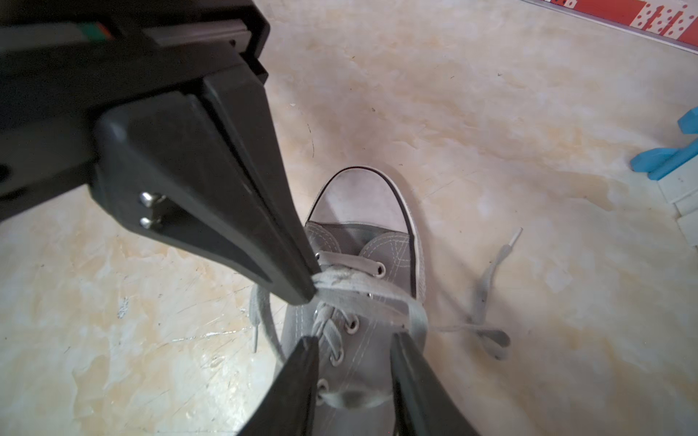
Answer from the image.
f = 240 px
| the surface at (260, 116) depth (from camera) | 8.5 centimeters |
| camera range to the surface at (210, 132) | 7.0 centimeters |
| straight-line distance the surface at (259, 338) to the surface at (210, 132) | 15.5 centimeters |
